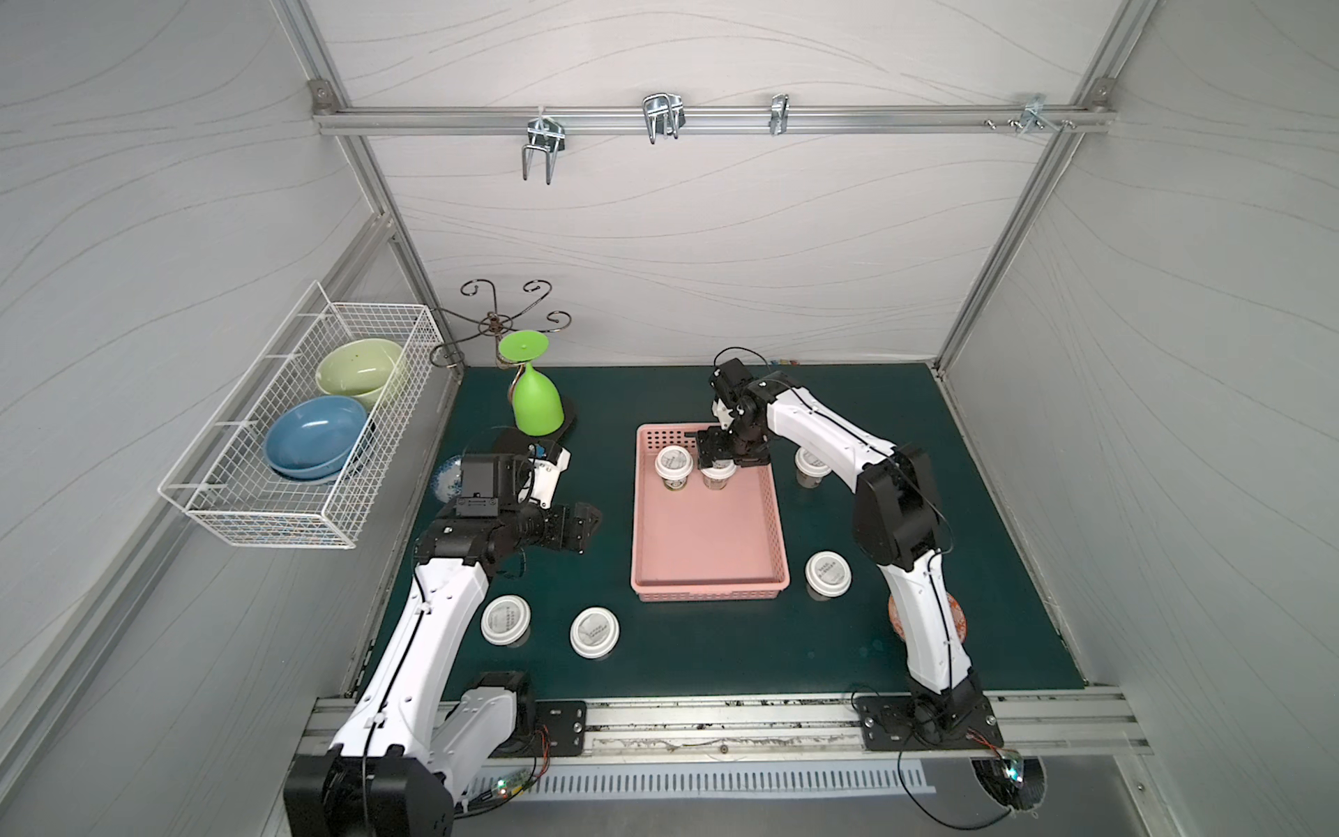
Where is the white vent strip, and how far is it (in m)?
(629, 778), 0.713 m
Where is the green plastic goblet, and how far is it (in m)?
(537, 406), 0.854 m
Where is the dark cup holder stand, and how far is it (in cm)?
(494, 323), 85.1 cm
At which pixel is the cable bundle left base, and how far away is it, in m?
(518, 778), 0.700 m
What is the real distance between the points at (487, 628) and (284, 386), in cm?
44.2
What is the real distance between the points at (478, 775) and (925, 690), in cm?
62.4
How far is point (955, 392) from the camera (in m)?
1.258
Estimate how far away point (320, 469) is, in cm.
59.4
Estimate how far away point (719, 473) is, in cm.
96.0
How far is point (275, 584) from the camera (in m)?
0.698
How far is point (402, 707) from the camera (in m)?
0.416
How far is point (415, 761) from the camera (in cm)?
38.4
